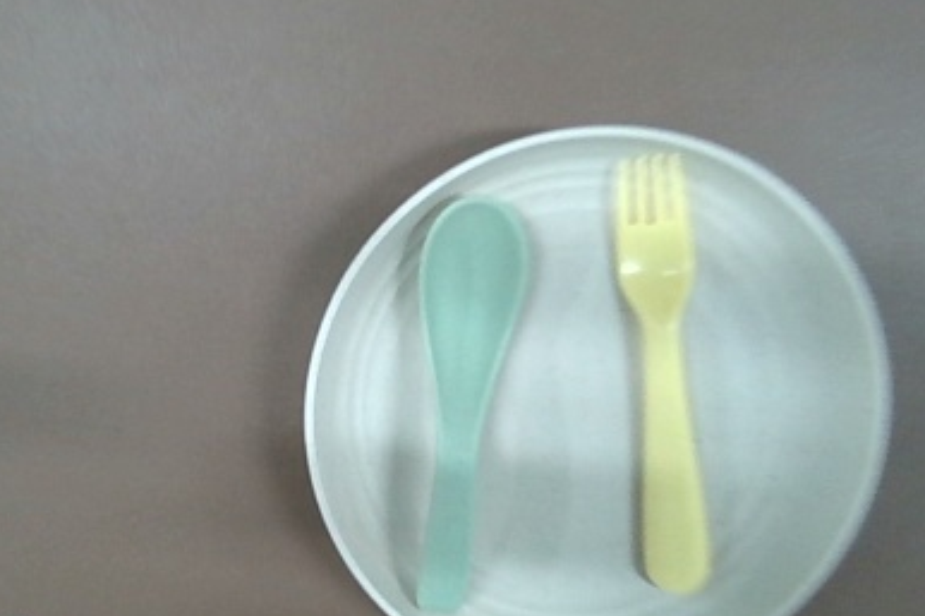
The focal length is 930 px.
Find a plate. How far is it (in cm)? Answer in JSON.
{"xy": [782, 327], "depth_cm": 33.6}
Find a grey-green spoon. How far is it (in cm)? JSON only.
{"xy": [473, 274], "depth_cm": 32.2}
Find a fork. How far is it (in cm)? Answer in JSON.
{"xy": [655, 238], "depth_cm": 32.7}
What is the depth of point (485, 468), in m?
0.346
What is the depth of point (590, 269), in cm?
33.4
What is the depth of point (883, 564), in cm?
35.4
